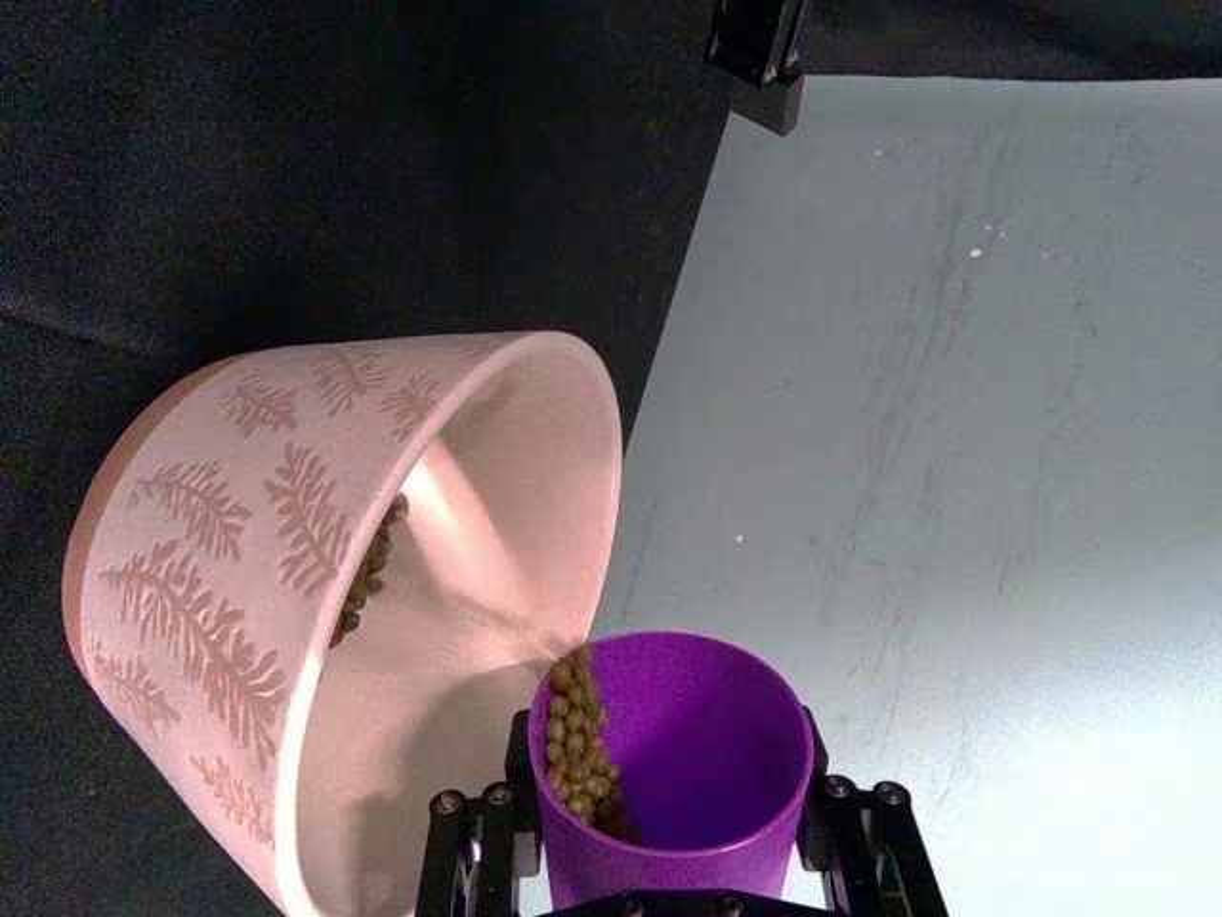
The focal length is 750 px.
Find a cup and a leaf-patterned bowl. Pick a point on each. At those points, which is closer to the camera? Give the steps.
Cup: at (707, 736), depth ≈ 16.6 cm
Leaf-patterned bowl: at (235, 507), depth ≈ 12.8 cm
Depths: 12.8 < 16.6
Answer: leaf-patterned bowl
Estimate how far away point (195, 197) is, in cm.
15.9
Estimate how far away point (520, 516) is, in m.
0.226
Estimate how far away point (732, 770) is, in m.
0.164
